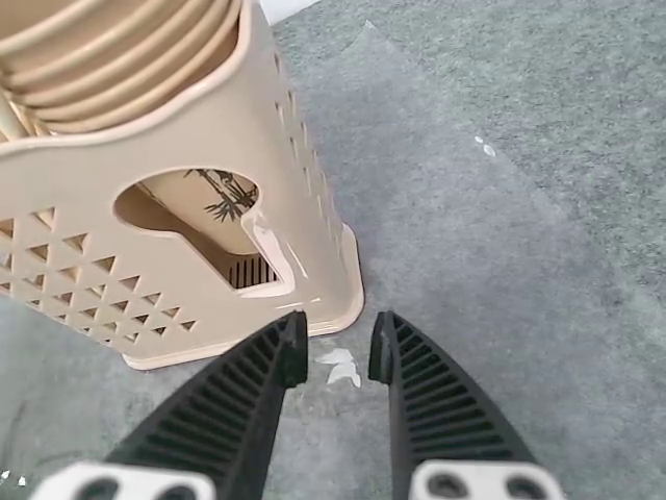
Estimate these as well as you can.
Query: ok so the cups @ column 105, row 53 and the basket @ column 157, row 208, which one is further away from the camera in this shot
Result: basket
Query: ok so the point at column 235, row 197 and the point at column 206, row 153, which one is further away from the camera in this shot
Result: point at column 235, row 197
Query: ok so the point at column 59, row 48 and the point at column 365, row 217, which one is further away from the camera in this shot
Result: point at column 365, row 217
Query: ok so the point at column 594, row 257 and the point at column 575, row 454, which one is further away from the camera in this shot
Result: point at column 594, row 257
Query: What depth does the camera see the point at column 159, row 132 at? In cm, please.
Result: 13.0
